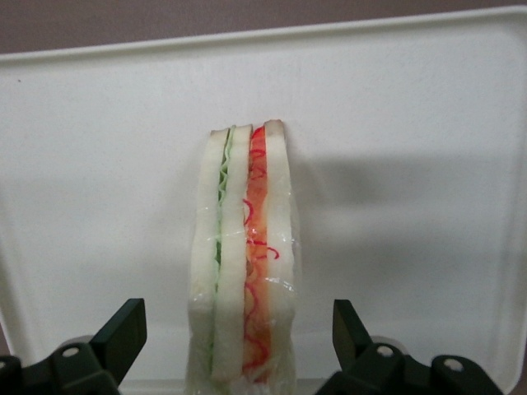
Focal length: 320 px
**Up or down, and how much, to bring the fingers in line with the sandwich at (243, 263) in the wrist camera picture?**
3 cm up

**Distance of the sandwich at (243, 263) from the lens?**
approximately 13 cm

